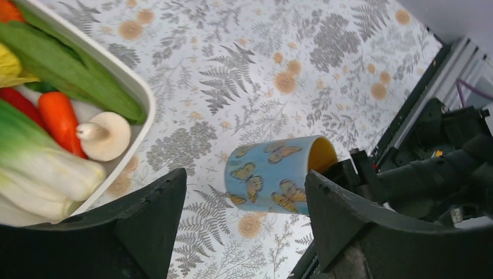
### if the hand moves 5 inches straight ahead, does it still fall short of the mug near <269, 165>
Yes or no?
No.

### Should the end effector go left or right so it's aligned with the mug near <269, 165>?
right

